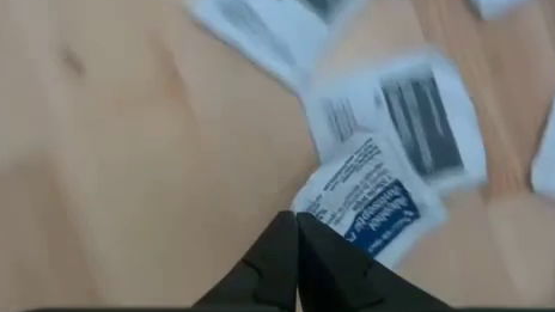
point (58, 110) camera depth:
13.0 centimeters
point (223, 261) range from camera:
13.2 centimeters
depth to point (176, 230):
13.1 centimeters
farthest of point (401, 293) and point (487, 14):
point (487, 14)
